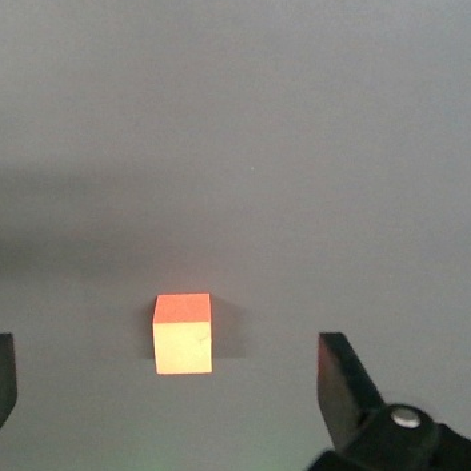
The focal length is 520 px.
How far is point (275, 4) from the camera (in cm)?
50.6
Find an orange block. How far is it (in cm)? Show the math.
Location: (182, 314)
Edges: (182, 294), (182, 372)
Size in the image = 372 - 294 = 78 px
Physical size ≈ 8.3 cm
Distance = focal length × physical size / size in the image = 520 × 8.3 / 78 = 55.3 cm
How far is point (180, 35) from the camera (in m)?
0.52
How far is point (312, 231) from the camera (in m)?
0.57
